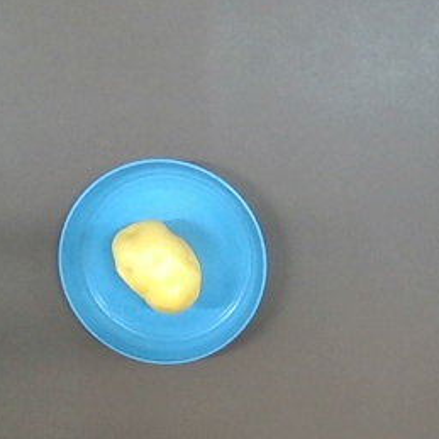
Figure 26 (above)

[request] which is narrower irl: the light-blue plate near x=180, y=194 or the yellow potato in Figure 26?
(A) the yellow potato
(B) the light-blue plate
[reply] (A) the yellow potato
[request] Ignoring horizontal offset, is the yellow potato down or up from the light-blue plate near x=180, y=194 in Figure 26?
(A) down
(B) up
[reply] (A) down
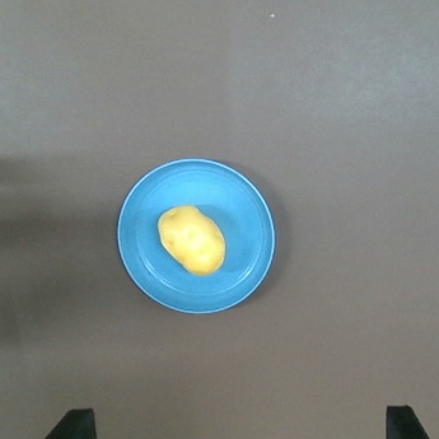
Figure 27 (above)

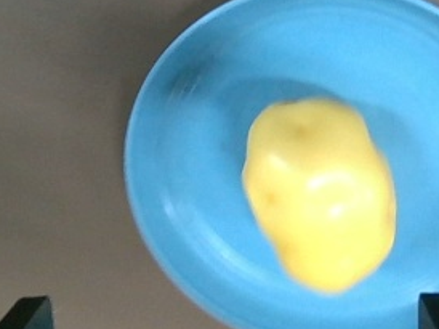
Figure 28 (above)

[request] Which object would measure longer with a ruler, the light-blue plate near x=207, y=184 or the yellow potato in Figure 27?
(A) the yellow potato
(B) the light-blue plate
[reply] (B) the light-blue plate
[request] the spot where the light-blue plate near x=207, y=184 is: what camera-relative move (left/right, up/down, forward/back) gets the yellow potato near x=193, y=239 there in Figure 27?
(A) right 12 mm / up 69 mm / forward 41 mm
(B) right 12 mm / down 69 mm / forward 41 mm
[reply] (A) right 12 mm / up 69 mm / forward 41 mm
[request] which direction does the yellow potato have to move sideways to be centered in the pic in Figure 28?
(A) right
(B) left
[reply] (B) left
